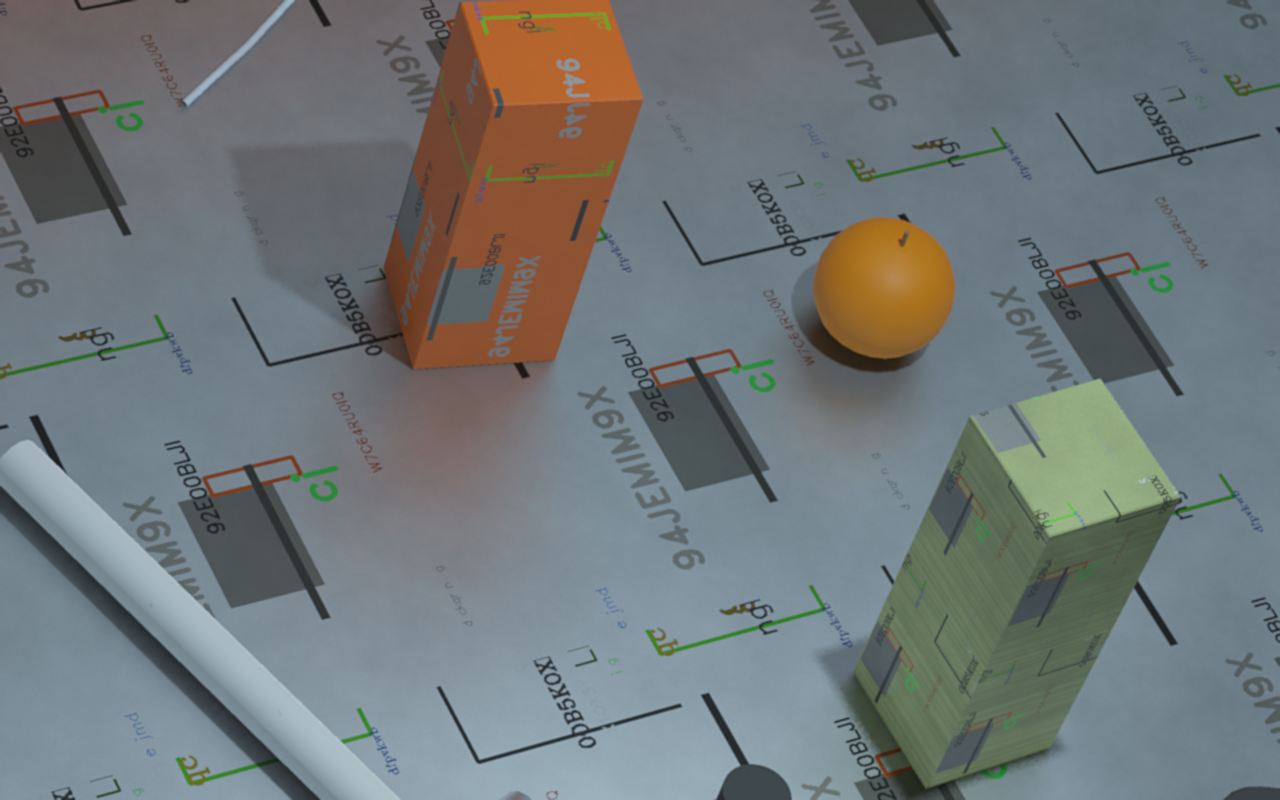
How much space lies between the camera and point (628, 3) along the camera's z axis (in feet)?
7.932

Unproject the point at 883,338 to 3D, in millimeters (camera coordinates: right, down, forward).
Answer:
(122, -31, 2260)

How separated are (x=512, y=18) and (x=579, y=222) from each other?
0.360ft

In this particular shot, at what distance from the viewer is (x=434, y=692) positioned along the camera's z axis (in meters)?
2.102

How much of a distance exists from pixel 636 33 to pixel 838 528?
0.332 m

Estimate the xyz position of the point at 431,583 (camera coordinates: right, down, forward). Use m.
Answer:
(-0.099, 0.087, 2.141)

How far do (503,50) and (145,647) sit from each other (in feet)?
1.055

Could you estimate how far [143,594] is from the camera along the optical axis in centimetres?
207.0

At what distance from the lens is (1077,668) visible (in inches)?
82.96

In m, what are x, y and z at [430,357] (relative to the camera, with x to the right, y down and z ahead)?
(-0.103, -0.021, 2.217)

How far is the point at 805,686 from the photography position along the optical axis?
7.067 ft

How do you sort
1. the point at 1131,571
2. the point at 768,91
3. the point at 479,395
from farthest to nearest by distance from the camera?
the point at 768,91 → the point at 479,395 → the point at 1131,571

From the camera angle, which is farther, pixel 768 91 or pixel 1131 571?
pixel 768 91

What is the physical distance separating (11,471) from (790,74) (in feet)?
1.731

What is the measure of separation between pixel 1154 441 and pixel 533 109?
411mm

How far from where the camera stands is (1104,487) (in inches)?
79.06

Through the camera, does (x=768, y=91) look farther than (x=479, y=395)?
Yes

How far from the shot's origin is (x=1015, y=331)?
7.650ft

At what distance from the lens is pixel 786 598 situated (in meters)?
2.185

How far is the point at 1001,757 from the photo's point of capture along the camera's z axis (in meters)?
2.145

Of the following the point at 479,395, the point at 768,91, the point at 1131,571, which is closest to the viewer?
the point at 1131,571

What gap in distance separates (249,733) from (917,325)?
417 mm
